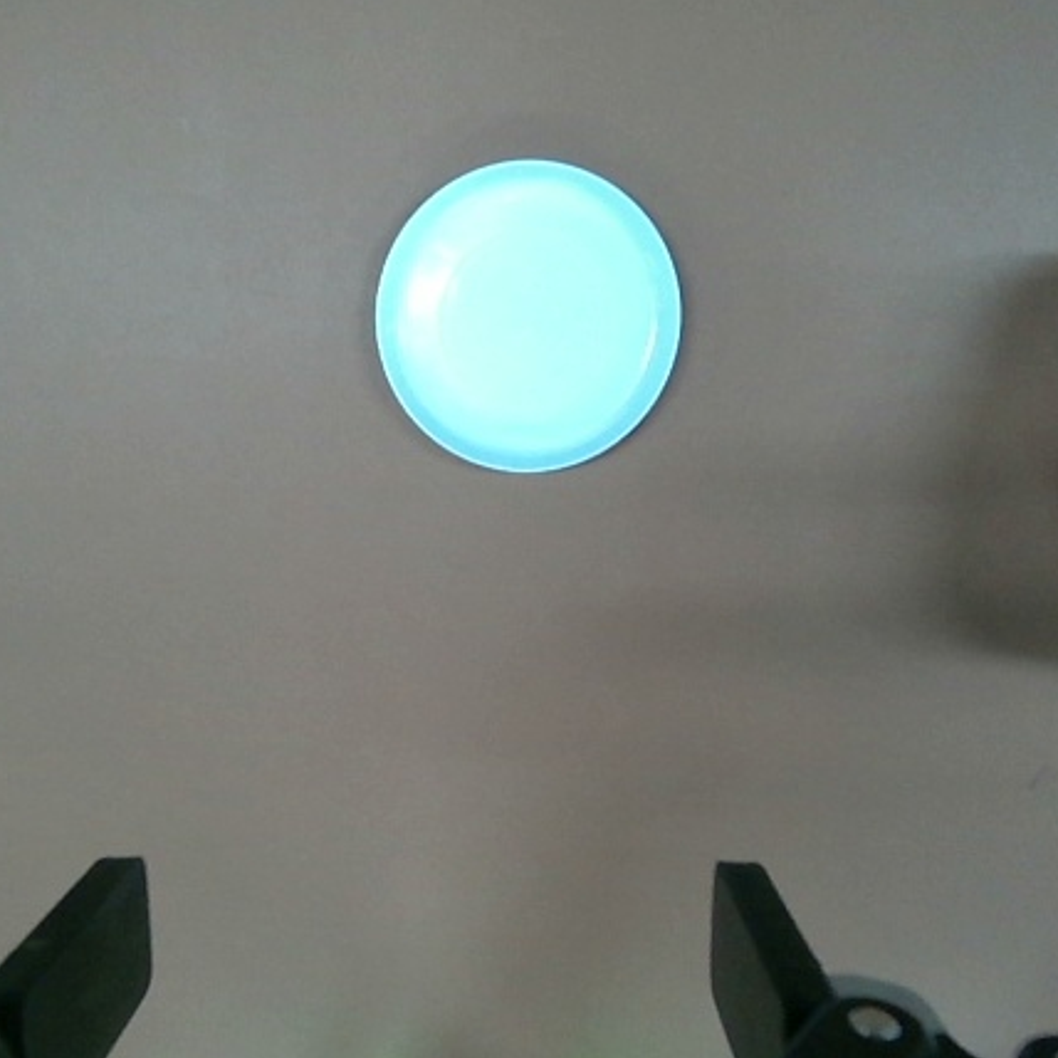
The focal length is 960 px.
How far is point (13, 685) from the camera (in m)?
0.667
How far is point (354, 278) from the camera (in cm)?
59.9
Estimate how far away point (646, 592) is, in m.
0.631
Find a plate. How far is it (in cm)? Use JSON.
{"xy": [527, 290], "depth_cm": 58.7}
